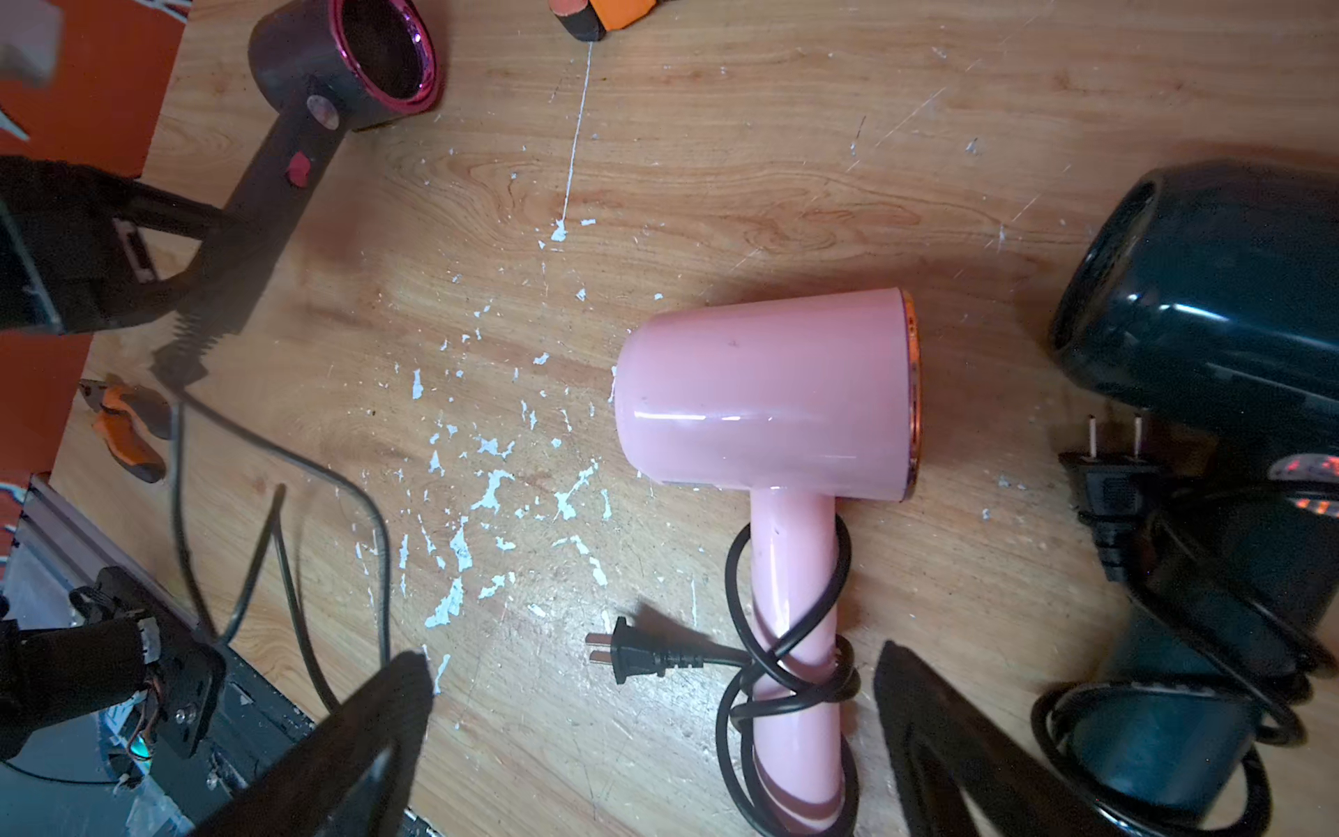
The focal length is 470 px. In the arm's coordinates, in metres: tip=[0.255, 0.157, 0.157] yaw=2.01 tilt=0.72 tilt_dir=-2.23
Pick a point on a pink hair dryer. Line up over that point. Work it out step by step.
Pink hair dryer: pixel (764, 396)
Where the gripper would land: (750, 585)
Error right in the image ≈ 0.012 m
Error up in the image ≈ 0.066 m
Image right, in the arm's axes = (cos(yaw), sin(yaw)) = (cos(2.01), sin(2.01)) = (-0.425, 0.905)
Image up, in the arm's axes = (-sin(yaw), cos(yaw)) = (-0.905, -0.425)
Move = error right × image right + error up × image up = 0.012 × (-0.425, 0.905) + 0.066 × (-0.905, -0.425) = (-0.065, -0.017) m
Goal = tip + move = (0.255, 0.157) + (-0.065, -0.017) = (0.190, 0.140) m
Length of the move = √((-0.065)² + (-0.017)²) = 0.067 m
Lined up before the move (within 0.02 m)? 0.067 ≥ 0.02, so no
